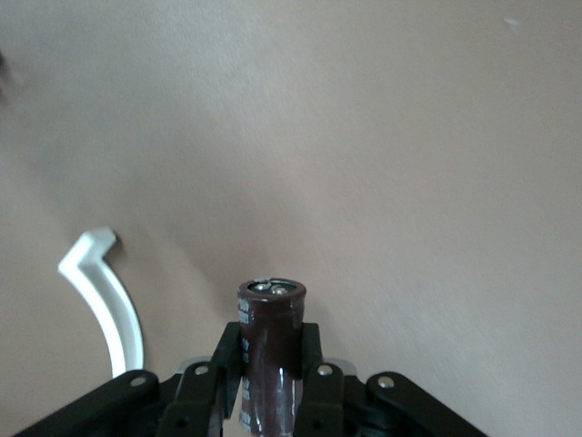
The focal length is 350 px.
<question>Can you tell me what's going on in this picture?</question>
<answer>A black gripper holds a dark brown cylindrical capacitor upright between its jaws, with a curved white piece to the left against a plain beige-grey surface.</answer>
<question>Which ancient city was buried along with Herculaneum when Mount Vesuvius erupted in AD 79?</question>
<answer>Pompeii was buried in that eruption.</answer>
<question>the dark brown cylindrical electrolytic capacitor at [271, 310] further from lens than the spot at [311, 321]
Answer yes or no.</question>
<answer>no</answer>
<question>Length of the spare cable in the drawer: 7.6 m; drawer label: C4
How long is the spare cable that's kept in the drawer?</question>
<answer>The spare cable is 7.6 m long.</answer>
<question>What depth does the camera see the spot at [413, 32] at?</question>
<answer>20.3 centimetres</answer>
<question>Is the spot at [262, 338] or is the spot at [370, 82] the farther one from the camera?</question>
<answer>the spot at [370, 82]</answer>
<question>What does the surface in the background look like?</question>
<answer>It is a plain, smooth beige-grey surface with soft shadows on it.</answer>
